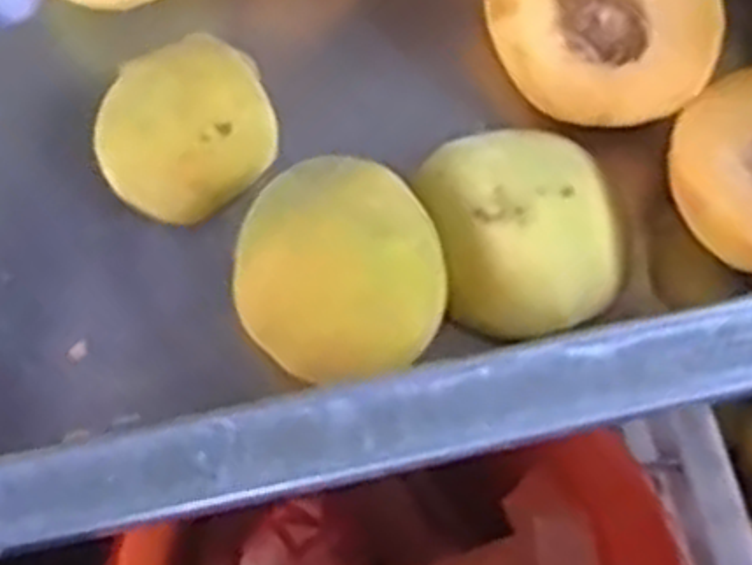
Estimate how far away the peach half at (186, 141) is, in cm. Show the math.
Endpoints: (188, 36), (187, 226)
Physical span: about 5.9 cm
Span in the image = sqrt((188 - 187)^2 + (226 - 36)^2) = 190 px
Focal length: about 1190 px
Depth = focal length * physical span / span in the image = 1190 * 5.9 / 190 = 37.0 cm
